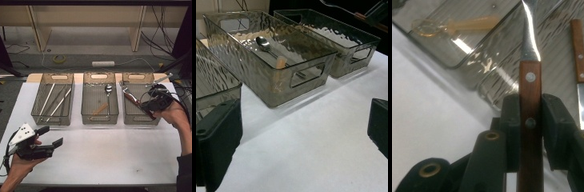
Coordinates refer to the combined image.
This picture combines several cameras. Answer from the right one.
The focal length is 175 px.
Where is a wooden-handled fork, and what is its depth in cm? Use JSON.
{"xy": [530, 92], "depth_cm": 8.8}
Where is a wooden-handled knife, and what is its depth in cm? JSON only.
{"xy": [580, 80], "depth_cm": 22.8}
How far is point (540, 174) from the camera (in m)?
0.084
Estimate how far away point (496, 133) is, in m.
0.068
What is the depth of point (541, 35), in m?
0.208
